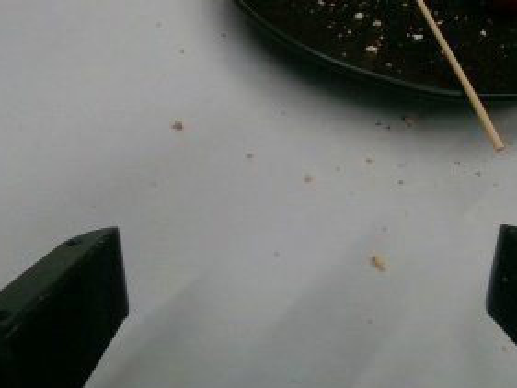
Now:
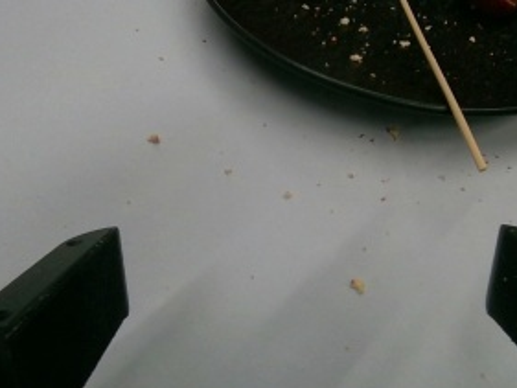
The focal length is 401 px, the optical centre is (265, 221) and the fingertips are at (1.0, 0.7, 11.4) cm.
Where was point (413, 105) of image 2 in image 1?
[428, 90]
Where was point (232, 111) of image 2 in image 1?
[252, 99]
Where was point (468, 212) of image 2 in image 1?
[483, 195]
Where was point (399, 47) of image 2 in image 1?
[412, 40]
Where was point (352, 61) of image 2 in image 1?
[368, 52]
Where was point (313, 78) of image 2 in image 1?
[332, 65]
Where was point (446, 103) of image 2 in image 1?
[462, 91]
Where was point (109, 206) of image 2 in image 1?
[134, 188]
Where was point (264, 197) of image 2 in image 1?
[285, 180]
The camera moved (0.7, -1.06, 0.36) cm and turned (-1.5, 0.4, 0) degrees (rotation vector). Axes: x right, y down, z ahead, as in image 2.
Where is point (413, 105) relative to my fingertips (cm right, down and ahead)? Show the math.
Match in image 1: (428, 90)
Lens distortion: small
With the camera's turn undone = (428, 90) rotated by (1.5, -0.4, 0) degrees = (426, 79)
Parallax in y = 79 - 105 = -26 px
Pixels from centre = 79 - 221 = -142 px
Depth = (focal length * move down - pixels from centre * move ahead) / parallax = (401 * (-1.06) - (-142) * 0.36) / (-26) = (-425.06 - (-51.12)) / (-26) = -373.94 / (-26) = 14.4 cm
Right of the camera = (x - centre x) * depth / focal length = (413 - 265) * 14.4 / 401 = 5.3 cm
Down from the camera = (y - centre y) * depth / focal length = (105 - 221) * 14.4 / 401 = -4.2 cm
From the fingertips = (right, down, depth) - fingertips = (5.3, -4.2, 14.4) - (1.0, 0.7, 11.4) = (4.3, -4.9, 3.0) cm
Between the fingers? no
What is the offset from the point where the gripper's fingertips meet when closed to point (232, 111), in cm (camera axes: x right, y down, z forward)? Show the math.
Match in image 1: (252, 99)
Lens distortion: small
With the camera's turn undone = (252, 99) rotated by (1.5, -0.4, 0) degrees = (249, 87)
Parallax in y = 87 - 111 = -24 px
Pixels from centre = 87 - 221 = -134 px
Depth = (focal length * move down - pixels from centre * move ahead) / parallax = (401 * (-1.06) - (-134) * 0.36) / (-24) = (-425.06 - (-48.24)) / (-24) = -376.82 / (-24) = 15.7 cm
Right of the camera = (x - centre x) * depth / focal length = (232 - 265) * 15.7 / 401 = -1.3 cm
Down from the camera = (y - centre y) * depth / focal length = (111 - 221) * 15.7 / 401 = -4.3 cm
From the fingertips = (right, down, depth) - fingertips = (-1.3, -4.3, 15.7) - (1.0, 0.7, 11.4) = (-2.3, -5.0, 4.3) cm
Between the fingers? no
